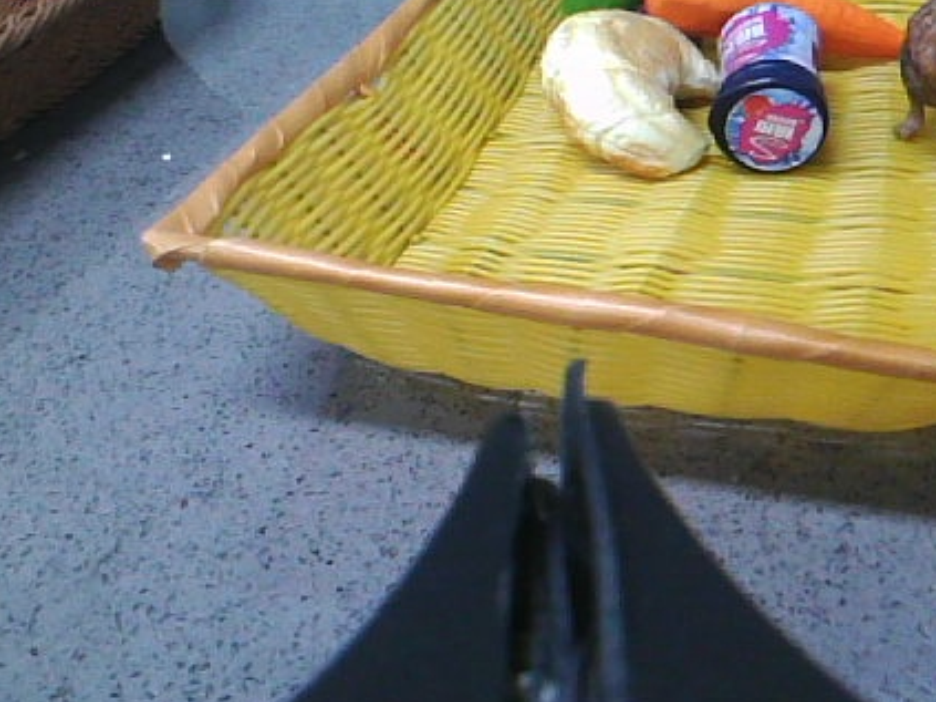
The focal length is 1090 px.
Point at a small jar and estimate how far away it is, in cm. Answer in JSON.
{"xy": [771, 107], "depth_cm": 45.1}
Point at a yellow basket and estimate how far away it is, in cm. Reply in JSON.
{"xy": [417, 213], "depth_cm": 44.5}
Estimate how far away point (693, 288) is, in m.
0.401
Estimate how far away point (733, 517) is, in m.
0.325
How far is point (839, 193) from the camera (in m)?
0.458
